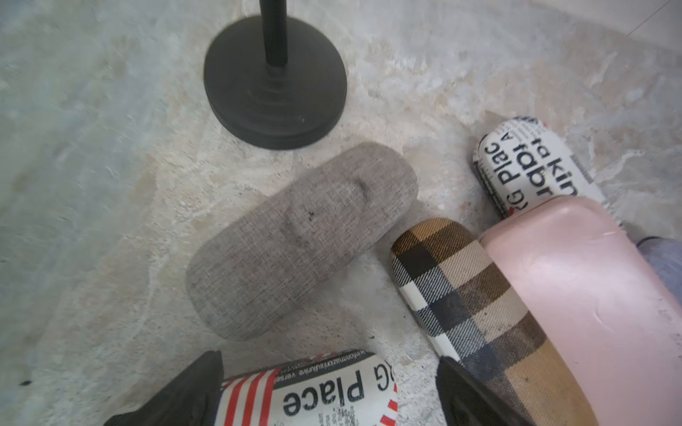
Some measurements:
Question: what side of the pink case near (605, 309) is the gripper on, horizontally speaking, in this image?
Answer: Left.

Question: The location of the plaid case near (481, 327): how do I move the pink case near (605, 309) there, using the camera's left/right, up/down and forward/back?
Answer: Left by 0.080m / down by 0.008m / back by 0.007m.

